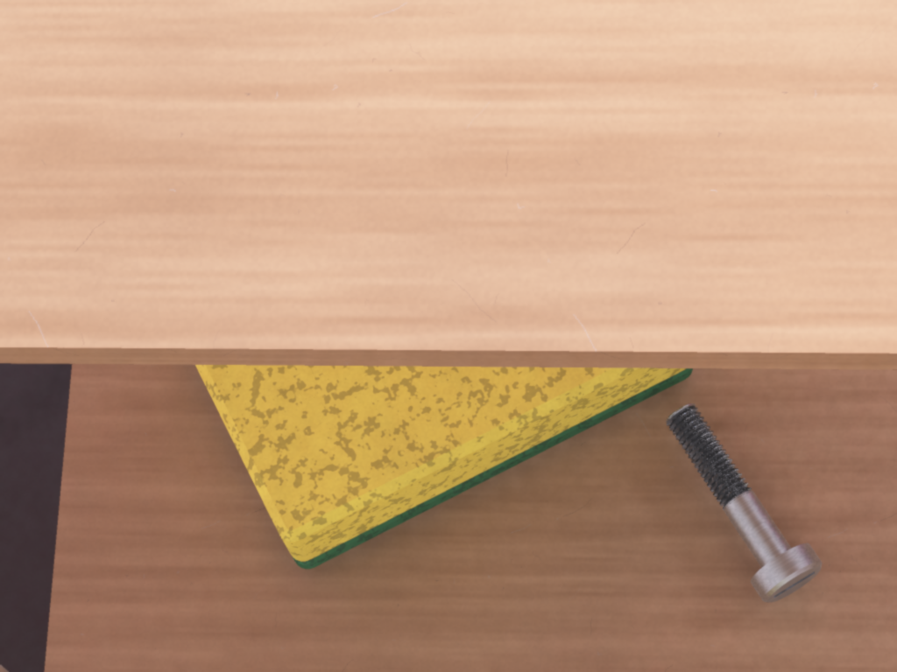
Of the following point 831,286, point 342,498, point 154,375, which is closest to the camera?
point 831,286

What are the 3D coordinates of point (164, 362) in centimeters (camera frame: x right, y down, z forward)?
(-3.7, 0.3, 34.5)

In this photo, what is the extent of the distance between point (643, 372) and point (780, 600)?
5.8cm

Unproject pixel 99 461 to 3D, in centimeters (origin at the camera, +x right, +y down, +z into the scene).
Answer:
(-7.9, 2.9, 61.0)

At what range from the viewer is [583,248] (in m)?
0.339

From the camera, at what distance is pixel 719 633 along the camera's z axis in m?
0.583

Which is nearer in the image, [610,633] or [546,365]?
[546,365]

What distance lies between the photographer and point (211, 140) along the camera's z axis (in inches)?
13.74

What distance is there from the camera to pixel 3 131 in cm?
35.2

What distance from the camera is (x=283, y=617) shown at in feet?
1.947

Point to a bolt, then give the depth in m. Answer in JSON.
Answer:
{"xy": [745, 510], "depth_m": 0.580}

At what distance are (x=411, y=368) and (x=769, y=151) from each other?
0.813ft

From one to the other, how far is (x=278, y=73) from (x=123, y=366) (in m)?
0.274

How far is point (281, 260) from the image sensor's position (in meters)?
0.342

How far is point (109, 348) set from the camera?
1.118ft

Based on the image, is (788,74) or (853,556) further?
(853,556)

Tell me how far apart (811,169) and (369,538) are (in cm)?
27.2

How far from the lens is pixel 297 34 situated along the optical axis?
1.158ft
